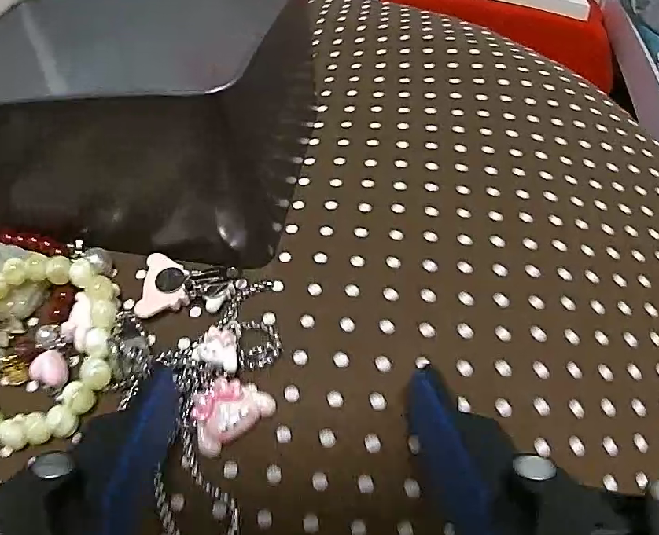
Query: Depth check: which is nearer the camera, the surface at (263,149) or the surface at (70,503)?
Result: the surface at (70,503)
Query: Depth check: which is nearer the camera, the surface at (99,291) or the surface at (517,496)?
Result: the surface at (517,496)
Query: Depth check: which is nearer the camera, the surface at (36,122) or the surface at (446,235)?
Result: the surface at (36,122)
Query: How far does the surface at (511,36) lie from the point of view of this shot?
Result: approx. 110.7 cm
Query: Say how far the surface at (70,503) is from the surface at (36,122).
Result: approx. 10.6 cm
Query: What distance is there between the surface at (511,36) and the surface at (517,496)?
Result: approx. 129.7 cm
